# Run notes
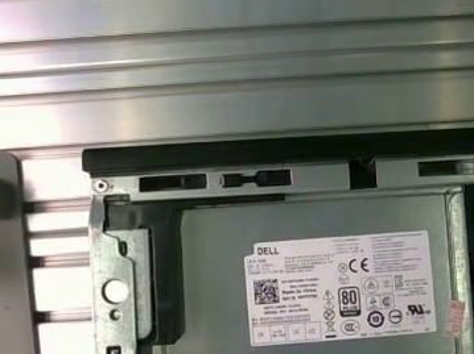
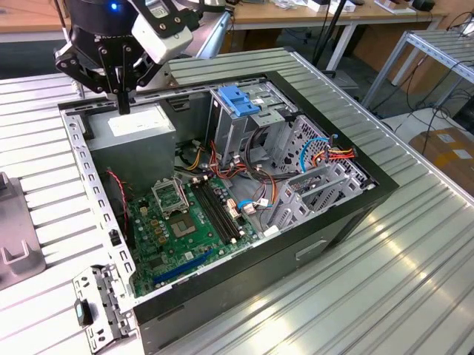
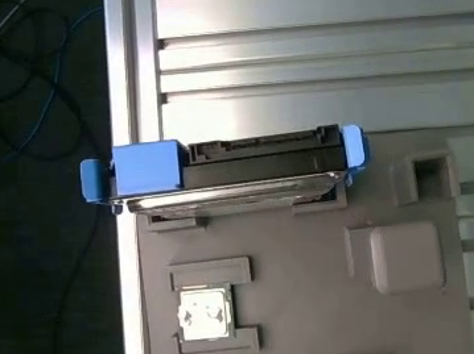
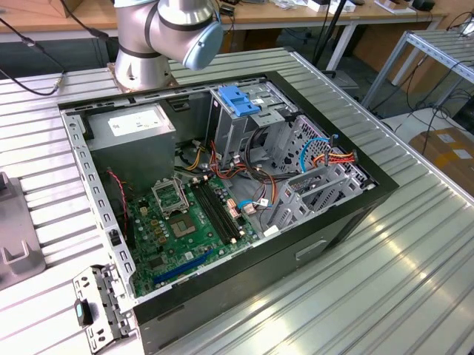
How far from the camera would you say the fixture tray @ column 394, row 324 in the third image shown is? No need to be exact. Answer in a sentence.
That's 343 mm.
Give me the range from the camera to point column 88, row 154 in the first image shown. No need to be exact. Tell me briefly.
About 207 mm from the camera.
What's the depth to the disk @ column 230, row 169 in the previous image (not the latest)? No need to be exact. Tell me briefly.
214 mm from the camera.
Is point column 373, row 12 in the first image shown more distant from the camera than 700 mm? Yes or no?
no
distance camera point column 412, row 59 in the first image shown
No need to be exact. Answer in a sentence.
It's roughly 382 mm from the lens.
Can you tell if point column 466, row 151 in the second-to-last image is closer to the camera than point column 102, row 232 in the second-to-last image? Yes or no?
yes
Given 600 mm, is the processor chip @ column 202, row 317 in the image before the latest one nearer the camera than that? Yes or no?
yes
